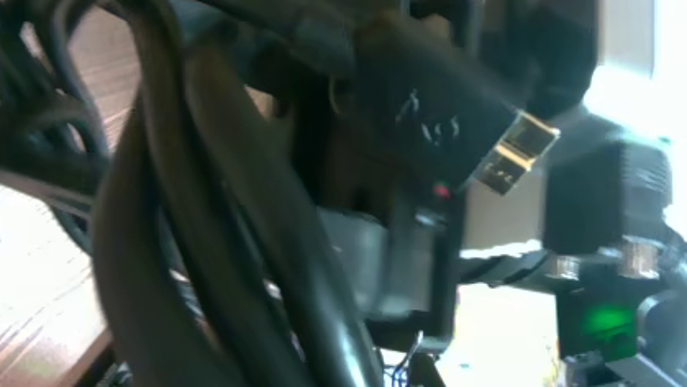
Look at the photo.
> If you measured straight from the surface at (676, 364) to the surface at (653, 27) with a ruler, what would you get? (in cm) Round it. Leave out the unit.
17
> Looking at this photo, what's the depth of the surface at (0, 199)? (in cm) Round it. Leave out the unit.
39
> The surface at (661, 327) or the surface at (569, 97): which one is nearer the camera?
surface at (569, 97)
